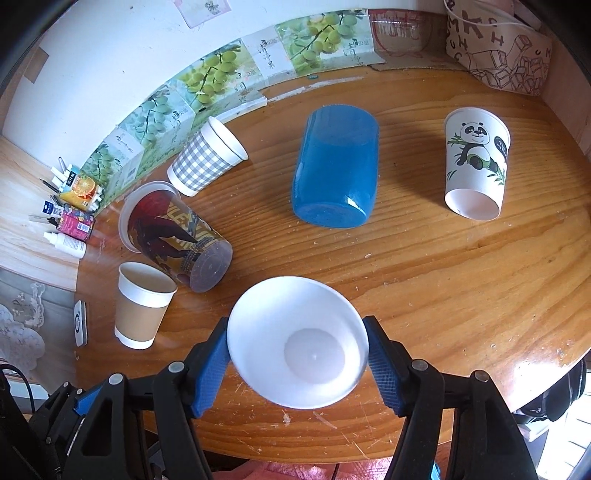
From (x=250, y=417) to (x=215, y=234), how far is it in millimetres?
174

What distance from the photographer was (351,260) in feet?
0.62

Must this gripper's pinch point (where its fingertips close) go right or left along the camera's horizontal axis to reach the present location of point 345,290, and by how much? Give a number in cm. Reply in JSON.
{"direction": "right", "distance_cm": 3.7}

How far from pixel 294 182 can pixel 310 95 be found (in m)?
0.20

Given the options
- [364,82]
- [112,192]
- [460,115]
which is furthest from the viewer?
[112,192]

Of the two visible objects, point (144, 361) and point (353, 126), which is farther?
point (144, 361)

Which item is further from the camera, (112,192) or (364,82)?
(112,192)

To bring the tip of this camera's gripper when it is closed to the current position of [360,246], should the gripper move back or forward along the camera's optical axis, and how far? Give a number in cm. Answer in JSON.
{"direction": "forward", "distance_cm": 6.0}

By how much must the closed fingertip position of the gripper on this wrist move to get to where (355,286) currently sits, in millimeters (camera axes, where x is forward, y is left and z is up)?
(52, -44, 15)

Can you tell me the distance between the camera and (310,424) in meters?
0.16

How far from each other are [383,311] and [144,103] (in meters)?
0.51

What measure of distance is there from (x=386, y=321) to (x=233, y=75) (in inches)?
17.43

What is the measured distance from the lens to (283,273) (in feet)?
0.67

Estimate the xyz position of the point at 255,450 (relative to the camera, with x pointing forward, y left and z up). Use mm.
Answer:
(161, 42, -185)

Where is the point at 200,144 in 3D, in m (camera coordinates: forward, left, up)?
(0.207, 0.108, 0.126)

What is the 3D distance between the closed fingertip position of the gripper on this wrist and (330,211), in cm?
8.5

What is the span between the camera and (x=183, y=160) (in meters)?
0.22

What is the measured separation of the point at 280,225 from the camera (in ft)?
0.71

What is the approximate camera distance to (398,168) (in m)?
0.20

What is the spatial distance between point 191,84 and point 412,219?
42.5 cm

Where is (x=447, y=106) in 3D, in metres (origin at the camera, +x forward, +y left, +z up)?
(0.201, -0.196, 0.205)

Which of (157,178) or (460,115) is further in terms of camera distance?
(157,178)

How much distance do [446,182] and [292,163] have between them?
160mm

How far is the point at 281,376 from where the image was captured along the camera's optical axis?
0.10 m

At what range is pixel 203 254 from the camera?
0.17 meters

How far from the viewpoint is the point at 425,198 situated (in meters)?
0.18

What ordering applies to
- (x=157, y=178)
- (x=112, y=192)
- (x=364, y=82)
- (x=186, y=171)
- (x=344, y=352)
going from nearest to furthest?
1. (x=344, y=352)
2. (x=186, y=171)
3. (x=364, y=82)
4. (x=157, y=178)
5. (x=112, y=192)
